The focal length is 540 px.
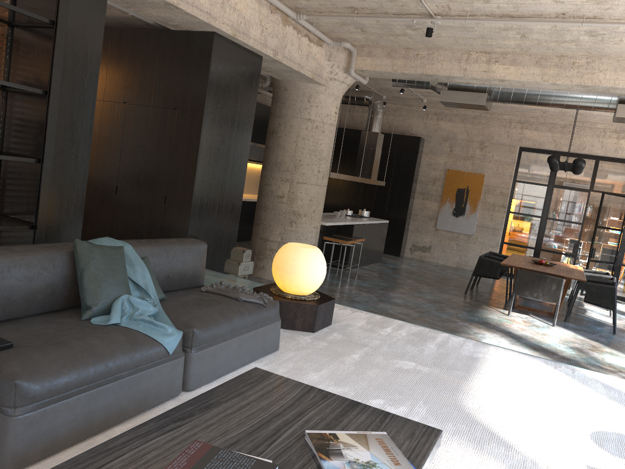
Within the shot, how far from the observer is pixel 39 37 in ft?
13.7

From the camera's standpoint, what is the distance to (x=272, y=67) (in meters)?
7.21

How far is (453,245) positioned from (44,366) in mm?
12215

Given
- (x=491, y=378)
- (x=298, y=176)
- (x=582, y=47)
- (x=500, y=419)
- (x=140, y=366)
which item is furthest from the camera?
(x=298, y=176)

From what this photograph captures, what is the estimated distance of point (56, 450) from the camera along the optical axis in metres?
2.14

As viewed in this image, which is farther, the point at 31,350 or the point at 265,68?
the point at 265,68

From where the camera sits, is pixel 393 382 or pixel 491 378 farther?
pixel 491 378

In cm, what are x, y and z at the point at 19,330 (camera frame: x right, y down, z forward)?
(-130, 43, 240)

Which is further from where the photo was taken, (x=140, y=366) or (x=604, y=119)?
(x=604, y=119)

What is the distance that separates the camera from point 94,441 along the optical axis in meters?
2.29

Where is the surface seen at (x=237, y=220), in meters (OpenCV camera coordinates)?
(-0.94, -0.18, 6.76)

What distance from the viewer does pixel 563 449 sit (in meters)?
2.94

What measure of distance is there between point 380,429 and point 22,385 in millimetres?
1353

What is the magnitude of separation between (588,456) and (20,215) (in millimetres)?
4299

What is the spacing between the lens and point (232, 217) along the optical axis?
666cm

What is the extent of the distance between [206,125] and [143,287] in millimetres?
3239

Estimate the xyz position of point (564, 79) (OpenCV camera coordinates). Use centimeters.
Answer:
(316, -195, 678)

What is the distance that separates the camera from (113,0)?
5.10 metres

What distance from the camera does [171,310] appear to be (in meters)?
3.03

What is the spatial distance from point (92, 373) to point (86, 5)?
10.3 feet

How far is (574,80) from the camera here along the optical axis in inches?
265

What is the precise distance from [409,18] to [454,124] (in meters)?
7.70

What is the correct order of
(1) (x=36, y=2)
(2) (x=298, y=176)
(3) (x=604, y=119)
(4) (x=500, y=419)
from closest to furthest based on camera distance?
(4) (x=500, y=419) → (1) (x=36, y=2) → (2) (x=298, y=176) → (3) (x=604, y=119)
